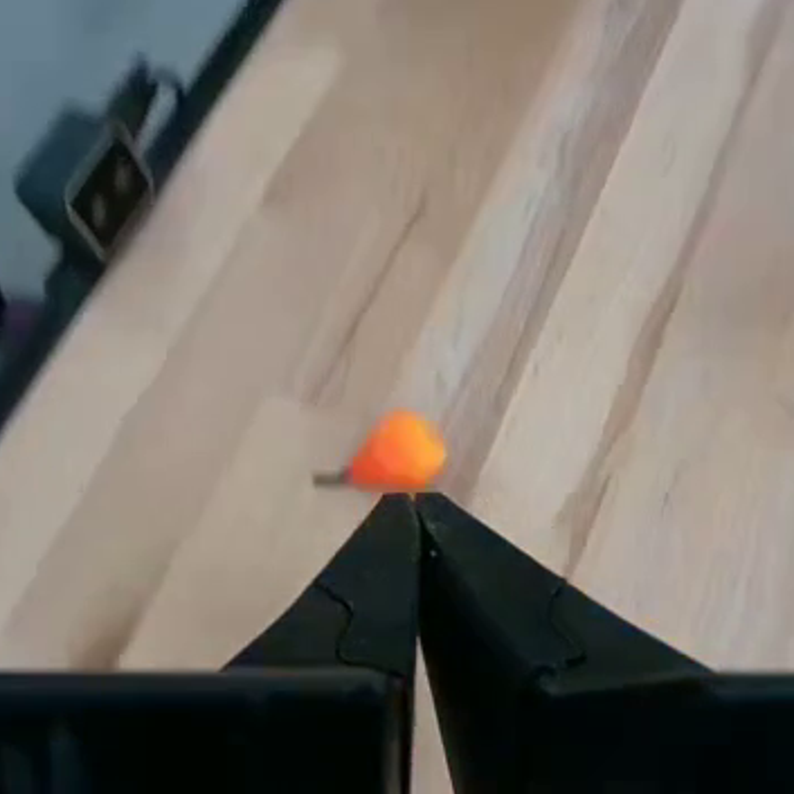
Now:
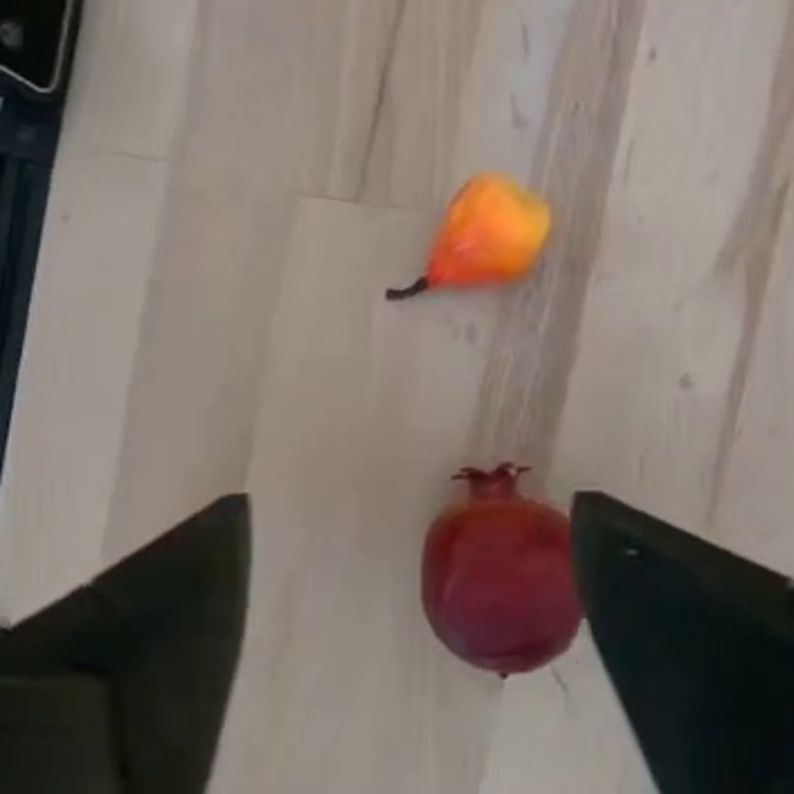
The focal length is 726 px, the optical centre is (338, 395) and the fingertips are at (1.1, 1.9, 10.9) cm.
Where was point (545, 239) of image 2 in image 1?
[441, 467]
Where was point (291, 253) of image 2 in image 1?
[250, 428]
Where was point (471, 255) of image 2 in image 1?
[385, 462]
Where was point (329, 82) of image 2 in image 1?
[314, 318]
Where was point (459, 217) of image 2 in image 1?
[384, 435]
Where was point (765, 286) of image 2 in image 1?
[586, 541]
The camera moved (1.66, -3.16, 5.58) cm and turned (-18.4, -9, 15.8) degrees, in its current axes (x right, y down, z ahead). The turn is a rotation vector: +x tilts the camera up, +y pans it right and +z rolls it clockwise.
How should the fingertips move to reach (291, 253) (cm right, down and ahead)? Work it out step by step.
In image 1: (250, 428)
Lens distortion: small
Corrected for the turn = (250, 428) rotated by (18.4, 9, -15.8) degrees = (343, 201)
Disparity in x = 343 - 291 = 52 px
Pixels from centre = 343 - 338 = 5 px
Depth = (focal length * move right - pixels from centre * move ahead) / disparity = (726 * 1.66 - 5 * 5.58) / 52 = (1205.16 - 27.9) / 52 = 1177.26 / 52 = 22.6 cm
Right of the camera = (x - centre x) * depth / focal length = (291 - 338) * 22.6 / 726 = -1.5 cm
Down from the camera = (y - centre y) * depth / focal length = (253 - 395) * 22.6 / 726 = -4.4 cm
From the fingertips = (right, down, depth) - fingertips = (-1.5, -4.4, 22.6) - (1.1, 1.9, 10.9) = (-2.6, -6.3, 11.7) cm
Between the fingers? no
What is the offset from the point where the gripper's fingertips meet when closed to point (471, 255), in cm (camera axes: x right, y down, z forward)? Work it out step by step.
In image 1: (385, 462)
Lens distortion: small
Corrected for the turn = (385, 462) rotated by (18.4, 9, -15.8) degrees = (488, 194)
Disparity in y = 194 - 255 = -61 px
Pixels from centre = 194 - 395 = -201 px
Depth = (focal length * move down - pixels from centre * move ahead) / disparity = (726 * (-3.16) - (-201) * 5.58) / (-61) = (-2294.16 - (-1121.58)) / (-61) = -1172.58 / (-61) = 19.2 cm
Right of the camera = (x - centre x) * depth / focal length = (471 - 338) * 19.2 / 726 = 3.5 cm
Down from the camera = (y - centre y) * depth / focal length = (255 - 395) * 19.2 / 726 = -3.7 cm
From the fingertips = (right, down, depth) - fingertips = (3.5, -3.7, 19.2) - (1.1, 1.9, 10.9) = (2.4, -5.6, 8.3) cm
Between the fingers? no
